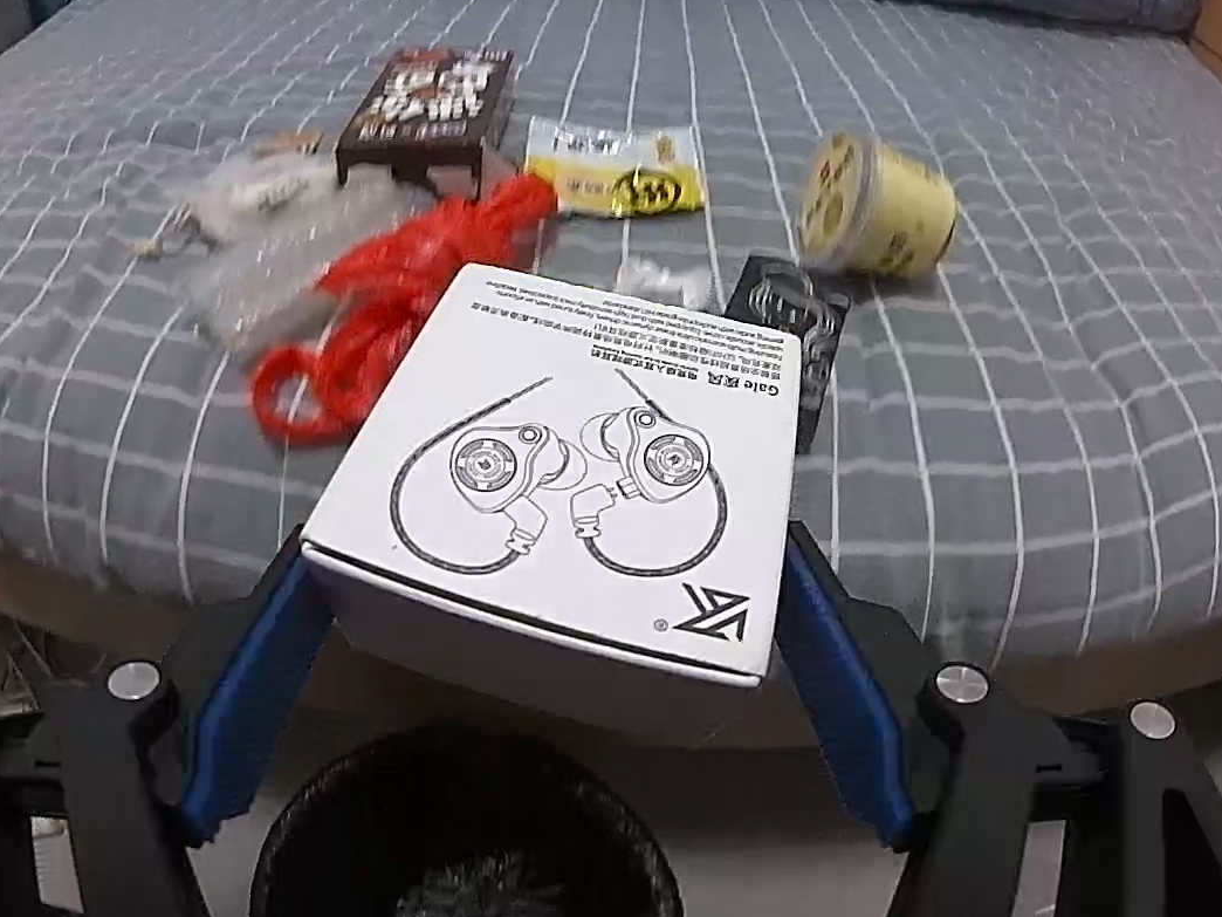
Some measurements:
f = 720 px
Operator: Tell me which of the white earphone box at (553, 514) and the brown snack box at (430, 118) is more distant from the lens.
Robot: The brown snack box, it's more distant.
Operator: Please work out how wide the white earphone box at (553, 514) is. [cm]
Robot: I'd say 6.8 cm.
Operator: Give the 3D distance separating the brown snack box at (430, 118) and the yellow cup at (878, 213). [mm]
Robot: 266 mm
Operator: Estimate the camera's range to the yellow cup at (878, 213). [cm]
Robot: Roughly 33.9 cm from the viewpoint.
